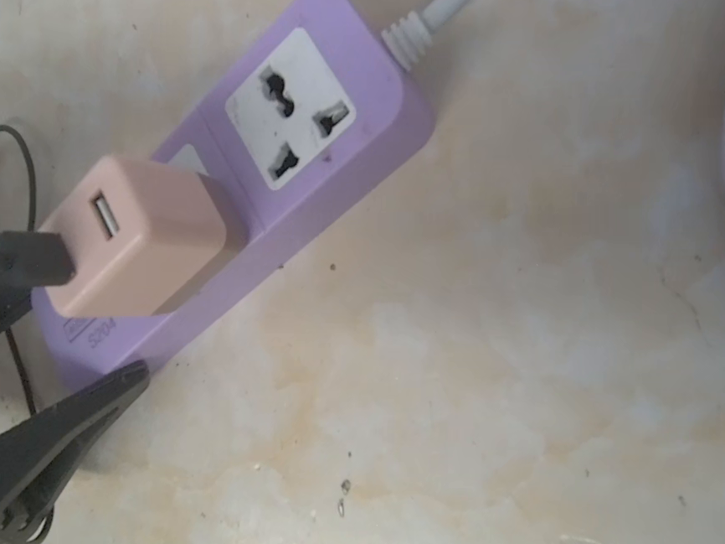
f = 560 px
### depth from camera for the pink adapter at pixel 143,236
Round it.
0.14 m

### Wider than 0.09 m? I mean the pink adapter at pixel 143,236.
no

